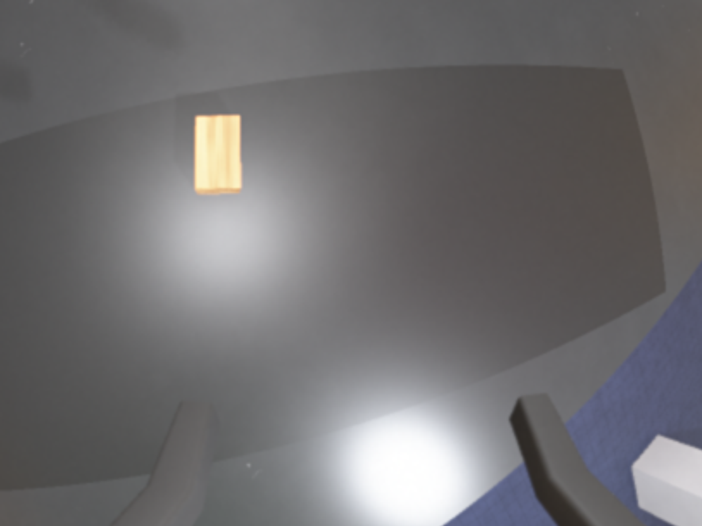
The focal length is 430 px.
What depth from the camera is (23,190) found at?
7.40 inches

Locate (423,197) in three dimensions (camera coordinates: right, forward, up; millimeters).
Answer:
(43, 253, 39)

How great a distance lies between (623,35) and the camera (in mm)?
316

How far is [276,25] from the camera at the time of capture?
0.745 ft

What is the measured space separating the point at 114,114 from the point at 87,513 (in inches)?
9.30

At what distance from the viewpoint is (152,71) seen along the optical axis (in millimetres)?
208

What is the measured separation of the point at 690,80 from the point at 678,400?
1.442 meters

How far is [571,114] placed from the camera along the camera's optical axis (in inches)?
11.41

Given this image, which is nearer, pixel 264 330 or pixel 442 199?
pixel 264 330

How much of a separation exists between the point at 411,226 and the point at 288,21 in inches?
5.66

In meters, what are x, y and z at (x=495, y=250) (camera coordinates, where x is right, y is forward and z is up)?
(0.093, 0.268, 0.007)

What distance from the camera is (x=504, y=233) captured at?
0.887 feet

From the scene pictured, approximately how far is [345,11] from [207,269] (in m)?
0.178

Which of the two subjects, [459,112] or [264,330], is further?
[459,112]

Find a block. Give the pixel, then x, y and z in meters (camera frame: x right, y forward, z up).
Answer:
[216,154], at (-0.066, 0.201, 0.053)

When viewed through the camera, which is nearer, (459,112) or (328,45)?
(328,45)

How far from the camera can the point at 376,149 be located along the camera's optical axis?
0.245 metres

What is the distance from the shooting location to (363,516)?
0.807 feet
